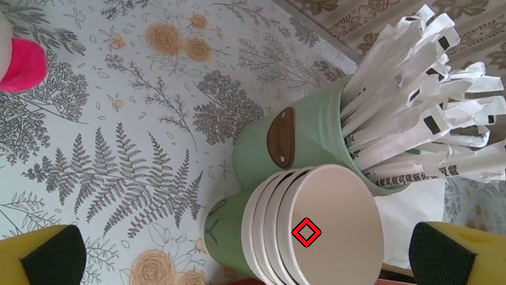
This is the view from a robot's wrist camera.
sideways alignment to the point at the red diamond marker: right by 2 in
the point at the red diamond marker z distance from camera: 9 in
